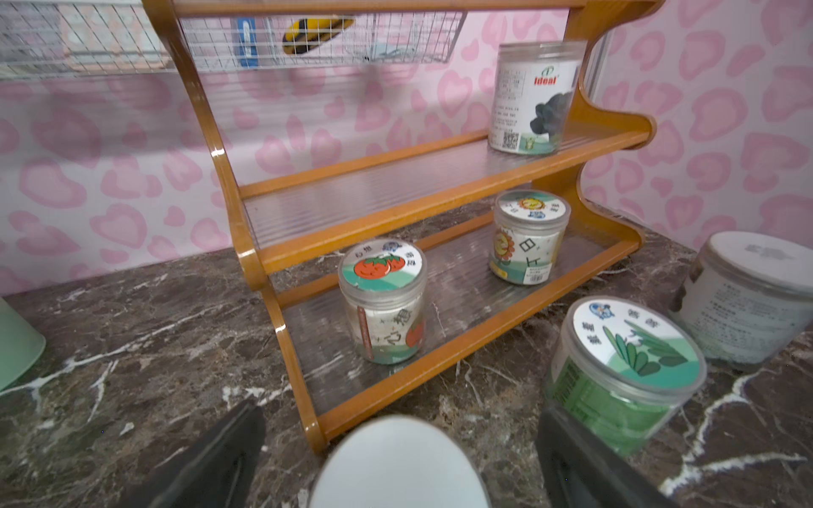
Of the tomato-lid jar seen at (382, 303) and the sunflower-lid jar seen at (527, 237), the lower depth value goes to the tomato-lid jar.
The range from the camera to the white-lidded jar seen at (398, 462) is one hundred forty-three millimetres.
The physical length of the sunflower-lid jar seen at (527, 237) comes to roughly one hundred sixteen millimetres.
